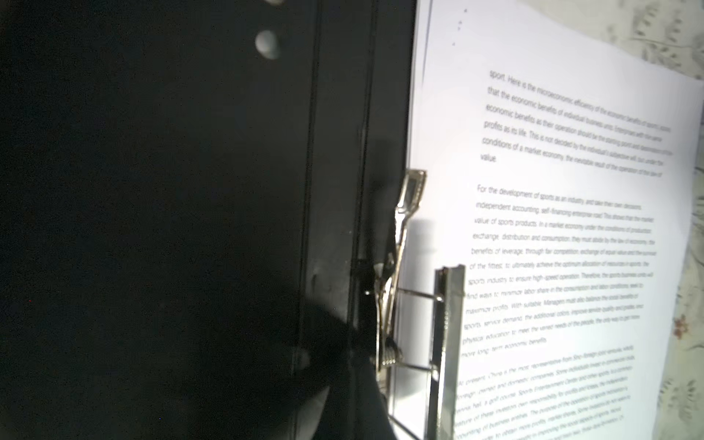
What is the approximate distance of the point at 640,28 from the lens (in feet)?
0.457

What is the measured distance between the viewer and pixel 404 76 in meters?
0.094

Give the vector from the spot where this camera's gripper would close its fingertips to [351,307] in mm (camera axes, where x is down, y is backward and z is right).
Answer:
(-20, 0, 0)

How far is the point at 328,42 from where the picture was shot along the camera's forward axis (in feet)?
0.275

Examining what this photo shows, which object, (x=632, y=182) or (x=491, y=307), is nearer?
(x=491, y=307)

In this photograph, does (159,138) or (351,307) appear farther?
(351,307)

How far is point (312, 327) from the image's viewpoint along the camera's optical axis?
90 mm

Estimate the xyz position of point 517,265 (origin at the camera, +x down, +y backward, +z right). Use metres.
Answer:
(0.021, -0.121, 0.081)

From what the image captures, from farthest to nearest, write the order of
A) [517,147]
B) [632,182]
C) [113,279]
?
[632,182], [517,147], [113,279]

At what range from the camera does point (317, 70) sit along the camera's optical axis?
8.3cm

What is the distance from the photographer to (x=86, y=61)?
2.53 inches

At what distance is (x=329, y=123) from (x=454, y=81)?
0.184 ft

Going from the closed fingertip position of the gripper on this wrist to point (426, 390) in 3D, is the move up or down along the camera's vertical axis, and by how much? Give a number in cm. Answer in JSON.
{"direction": "down", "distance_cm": 1.8}

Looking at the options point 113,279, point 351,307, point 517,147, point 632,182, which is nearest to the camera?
point 113,279

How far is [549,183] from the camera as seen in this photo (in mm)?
124

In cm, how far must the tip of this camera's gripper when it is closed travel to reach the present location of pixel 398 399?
2.9

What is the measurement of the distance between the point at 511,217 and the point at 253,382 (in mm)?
126

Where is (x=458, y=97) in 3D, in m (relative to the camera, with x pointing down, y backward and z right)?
(-0.047, -0.102, 0.044)

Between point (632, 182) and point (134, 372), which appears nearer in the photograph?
point (134, 372)

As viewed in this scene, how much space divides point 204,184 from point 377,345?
0.080 m

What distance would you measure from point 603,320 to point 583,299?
0.026m

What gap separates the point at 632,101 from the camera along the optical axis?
0.142 metres

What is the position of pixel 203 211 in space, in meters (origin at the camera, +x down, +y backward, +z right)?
(-0.002, -0.076, -0.046)

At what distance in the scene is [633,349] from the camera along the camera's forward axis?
0.162 meters

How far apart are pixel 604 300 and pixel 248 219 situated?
0.660ft

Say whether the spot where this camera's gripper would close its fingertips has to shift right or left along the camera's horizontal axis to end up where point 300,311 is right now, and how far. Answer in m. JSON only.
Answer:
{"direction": "left", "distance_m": 0.018}

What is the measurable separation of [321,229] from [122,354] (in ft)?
0.222
